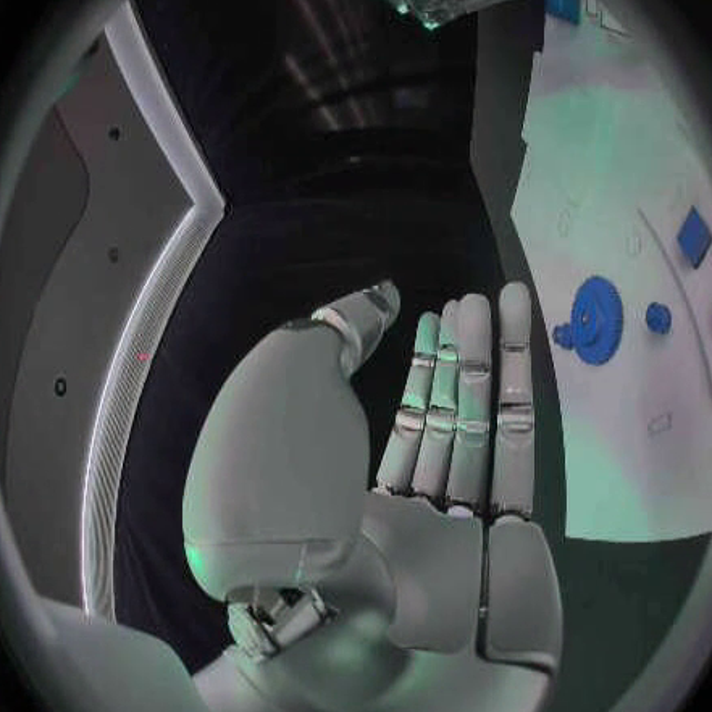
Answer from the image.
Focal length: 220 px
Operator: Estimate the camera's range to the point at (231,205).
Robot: 129.9 cm
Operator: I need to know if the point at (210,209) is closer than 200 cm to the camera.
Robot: Yes
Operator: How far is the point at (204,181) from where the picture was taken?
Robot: 107.5 cm
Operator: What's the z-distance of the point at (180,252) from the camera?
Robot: 100.4 cm
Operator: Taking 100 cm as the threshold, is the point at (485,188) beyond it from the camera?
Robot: No
